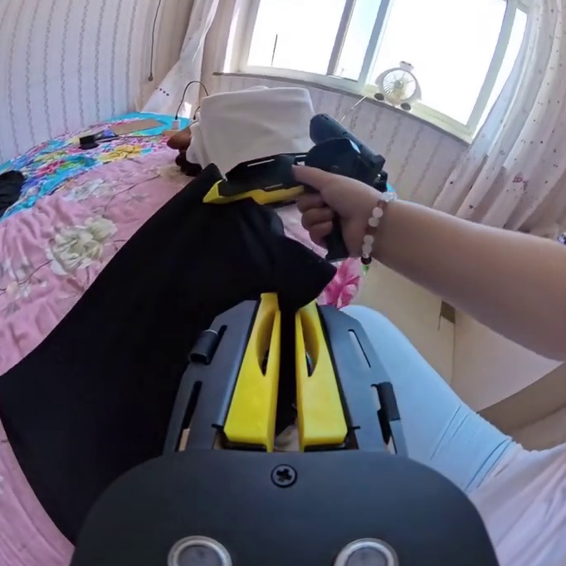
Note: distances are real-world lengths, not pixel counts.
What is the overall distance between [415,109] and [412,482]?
200.7cm

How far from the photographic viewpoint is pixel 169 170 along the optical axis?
0.755 m

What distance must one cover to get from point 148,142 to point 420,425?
154.6 cm

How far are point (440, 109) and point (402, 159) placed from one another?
56.4cm

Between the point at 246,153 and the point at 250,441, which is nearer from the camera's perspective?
the point at 250,441

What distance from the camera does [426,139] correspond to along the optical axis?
1.283 metres

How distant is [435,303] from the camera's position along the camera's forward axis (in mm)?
1613

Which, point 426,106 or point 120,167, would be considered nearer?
point 120,167

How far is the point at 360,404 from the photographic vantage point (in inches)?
2.60

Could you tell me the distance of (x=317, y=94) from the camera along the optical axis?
148.8 centimetres

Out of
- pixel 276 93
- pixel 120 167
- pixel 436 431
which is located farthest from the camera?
pixel 120 167

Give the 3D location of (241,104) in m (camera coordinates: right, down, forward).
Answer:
(-0.114, -0.464, 0.507)

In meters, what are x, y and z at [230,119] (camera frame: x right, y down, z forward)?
(-0.142, -0.428, 0.523)

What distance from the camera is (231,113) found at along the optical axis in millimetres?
514

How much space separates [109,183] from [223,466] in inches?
35.81

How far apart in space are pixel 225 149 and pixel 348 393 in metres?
0.658

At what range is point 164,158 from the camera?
838 mm

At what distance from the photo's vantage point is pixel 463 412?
8.87 inches

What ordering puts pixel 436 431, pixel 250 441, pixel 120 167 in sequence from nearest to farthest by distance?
pixel 250 441, pixel 436 431, pixel 120 167

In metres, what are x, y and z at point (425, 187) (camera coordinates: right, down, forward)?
(1.061, -0.729, 1.484)

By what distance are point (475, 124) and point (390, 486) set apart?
2.192m

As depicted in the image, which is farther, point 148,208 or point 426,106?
point 426,106

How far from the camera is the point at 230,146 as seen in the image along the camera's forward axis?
1.842 feet
